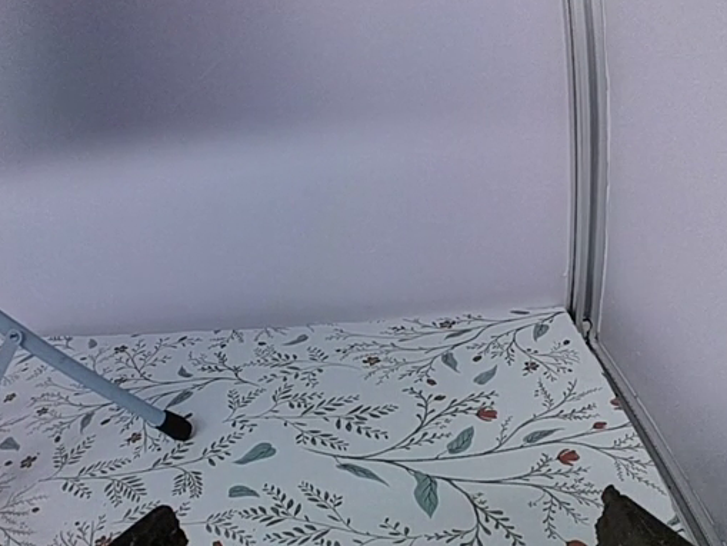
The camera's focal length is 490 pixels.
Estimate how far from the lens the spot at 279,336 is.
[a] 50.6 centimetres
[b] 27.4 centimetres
[a]
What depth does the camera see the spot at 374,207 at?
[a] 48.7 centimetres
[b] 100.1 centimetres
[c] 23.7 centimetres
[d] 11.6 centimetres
[a]
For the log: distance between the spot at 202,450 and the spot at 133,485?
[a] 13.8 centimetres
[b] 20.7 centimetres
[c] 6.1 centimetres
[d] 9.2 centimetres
[c]
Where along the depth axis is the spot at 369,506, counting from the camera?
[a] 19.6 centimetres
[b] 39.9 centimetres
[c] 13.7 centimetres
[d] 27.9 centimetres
[d]
